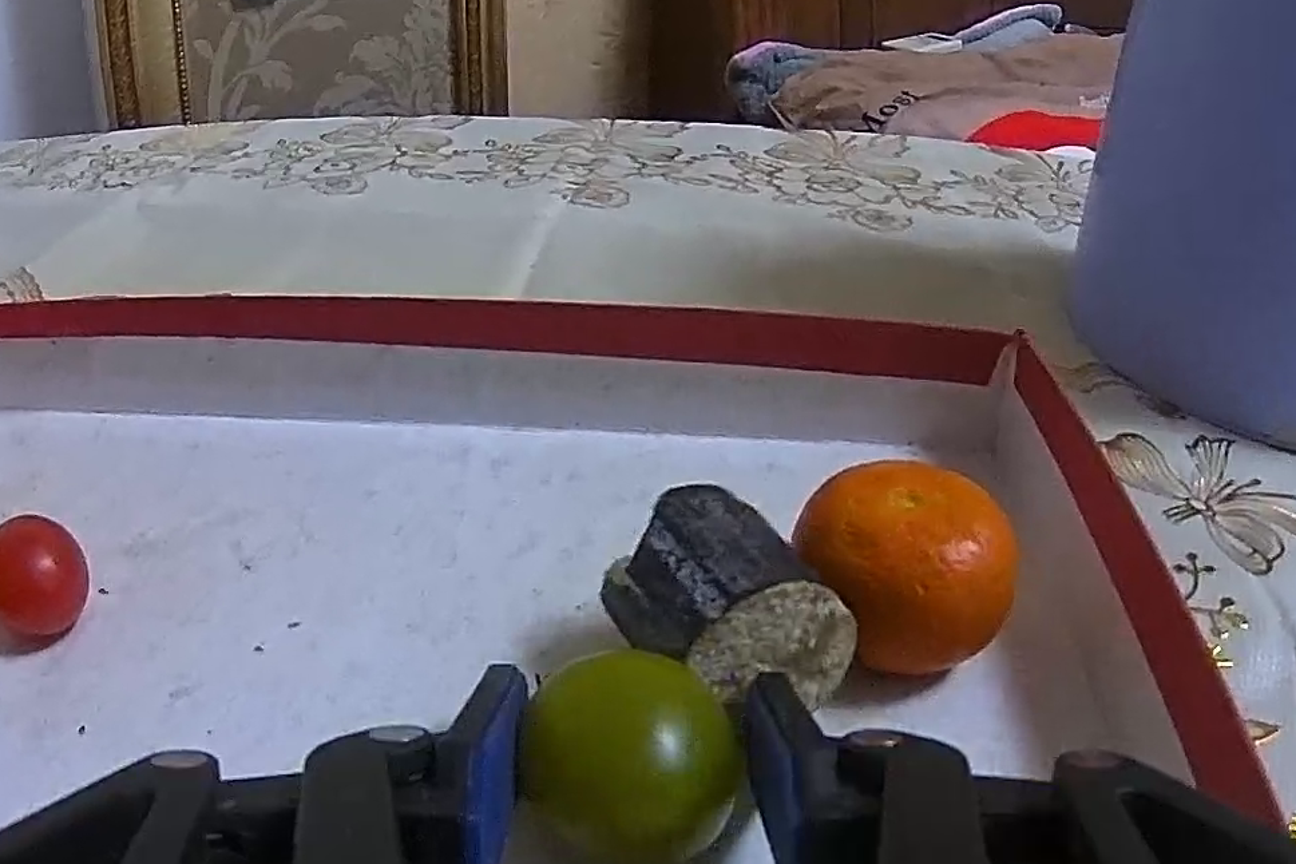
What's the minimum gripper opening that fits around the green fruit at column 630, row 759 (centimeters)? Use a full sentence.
Width-wise, the green fruit at column 630, row 759 comes in at 3.0 centimeters.
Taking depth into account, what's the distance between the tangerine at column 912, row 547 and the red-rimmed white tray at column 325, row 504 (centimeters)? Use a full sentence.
The 3D distance between the tangerine at column 912, row 547 and the red-rimmed white tray at column 325, row 504 comes to 13.8 centimeters.
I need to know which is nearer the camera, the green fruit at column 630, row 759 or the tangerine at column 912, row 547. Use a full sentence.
Checking the green fruit at column 630, row 759 against the tangerine at column 912, row 547, the one with less depth is the green fruit.
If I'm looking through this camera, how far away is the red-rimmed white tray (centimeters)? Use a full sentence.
From where the picture was taken, the red-rimmed white tray is about 23.3 centimeters away.
